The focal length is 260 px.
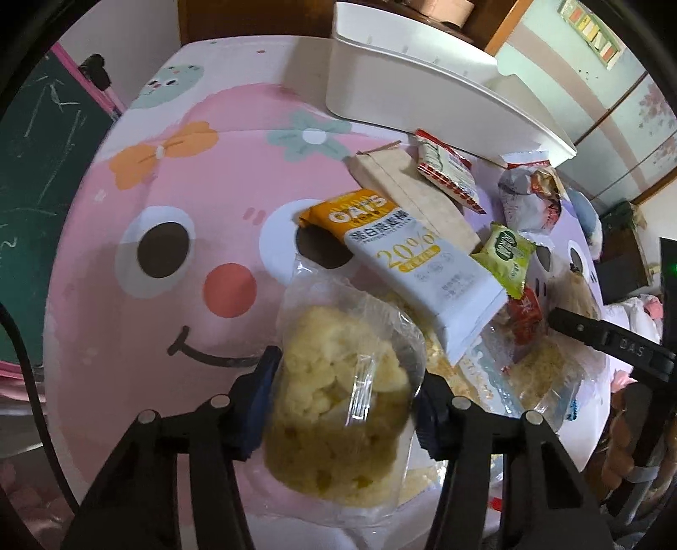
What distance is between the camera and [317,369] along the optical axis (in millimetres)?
89

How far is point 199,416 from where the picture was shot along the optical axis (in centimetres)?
6.5

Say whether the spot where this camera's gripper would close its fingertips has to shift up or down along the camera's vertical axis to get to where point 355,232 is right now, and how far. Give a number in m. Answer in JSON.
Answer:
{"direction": "up", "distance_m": 0.063}

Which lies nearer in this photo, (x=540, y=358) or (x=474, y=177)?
(x=540, y=358)

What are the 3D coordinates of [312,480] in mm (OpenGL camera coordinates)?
(-9, -70, -75)

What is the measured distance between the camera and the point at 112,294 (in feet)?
0.416

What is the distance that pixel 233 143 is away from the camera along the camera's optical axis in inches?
7.07

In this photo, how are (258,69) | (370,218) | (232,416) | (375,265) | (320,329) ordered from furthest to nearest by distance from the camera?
(258,69) → (370,218) → (375,265) → (320,329) → (232,416)

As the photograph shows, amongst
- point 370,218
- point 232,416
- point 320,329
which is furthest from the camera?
point 370,218

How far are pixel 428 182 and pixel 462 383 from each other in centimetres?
15.2

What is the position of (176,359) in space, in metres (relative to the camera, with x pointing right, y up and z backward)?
(-0.094, -0.043, -0.127)

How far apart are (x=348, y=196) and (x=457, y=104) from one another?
15.0cm

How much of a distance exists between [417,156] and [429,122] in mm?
43

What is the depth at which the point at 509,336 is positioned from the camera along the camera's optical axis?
16.2 centimetres

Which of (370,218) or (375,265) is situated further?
(370,218)

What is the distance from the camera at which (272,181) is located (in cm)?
17.5

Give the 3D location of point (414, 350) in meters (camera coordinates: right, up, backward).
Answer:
(0.029, -0.023, -0.092)

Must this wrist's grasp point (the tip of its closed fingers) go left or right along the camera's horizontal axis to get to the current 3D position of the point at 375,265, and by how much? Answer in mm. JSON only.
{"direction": "right", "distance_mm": 18}

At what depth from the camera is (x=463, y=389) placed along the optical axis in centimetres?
11.3

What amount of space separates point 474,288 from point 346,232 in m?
0.070

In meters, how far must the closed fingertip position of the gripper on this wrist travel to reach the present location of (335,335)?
0.039

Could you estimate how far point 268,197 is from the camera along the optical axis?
0.170 meters

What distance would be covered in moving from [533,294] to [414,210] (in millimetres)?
114

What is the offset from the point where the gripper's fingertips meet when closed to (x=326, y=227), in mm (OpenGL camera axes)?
(-5, 68, -15)

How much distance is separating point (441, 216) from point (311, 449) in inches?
6.78

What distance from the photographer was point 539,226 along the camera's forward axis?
187mm

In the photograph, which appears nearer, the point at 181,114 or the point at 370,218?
the point at 370,218
